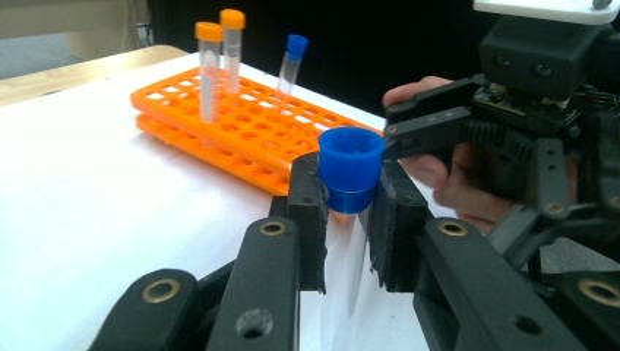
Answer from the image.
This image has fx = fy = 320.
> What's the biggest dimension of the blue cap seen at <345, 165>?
2.7 cm
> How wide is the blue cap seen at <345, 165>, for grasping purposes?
1.7 cm
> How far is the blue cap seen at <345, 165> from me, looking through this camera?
8.8 cm
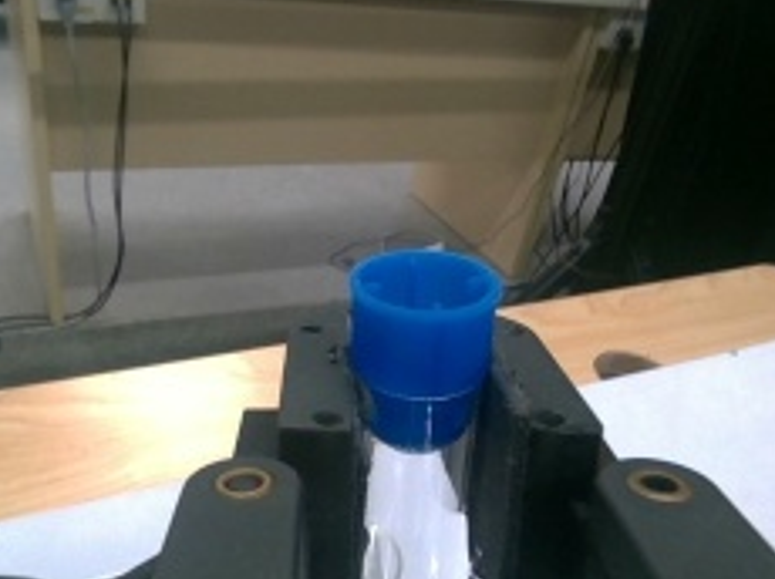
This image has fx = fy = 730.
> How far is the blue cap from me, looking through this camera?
9.1 cm
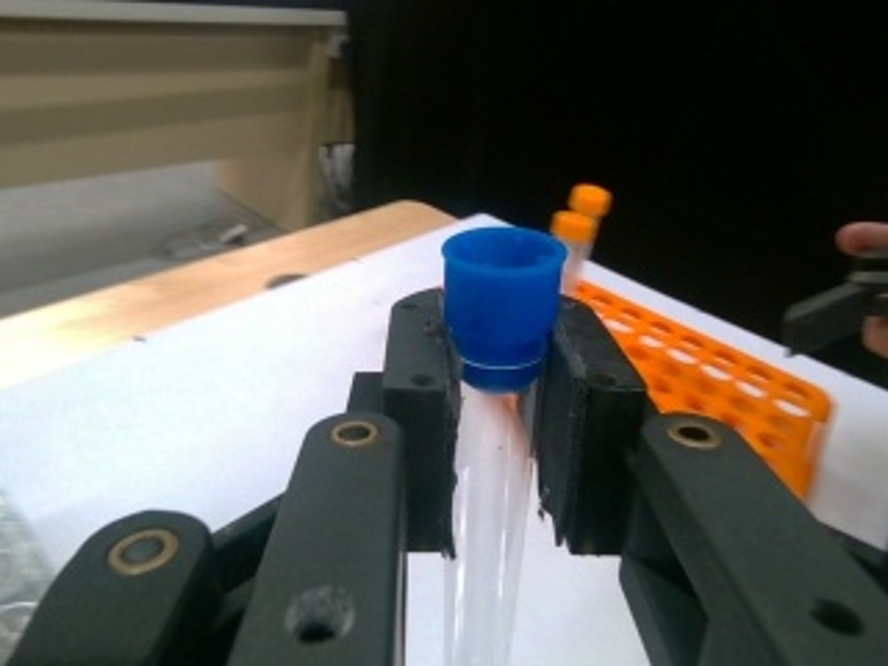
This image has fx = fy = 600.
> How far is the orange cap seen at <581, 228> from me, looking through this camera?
33.2 cm
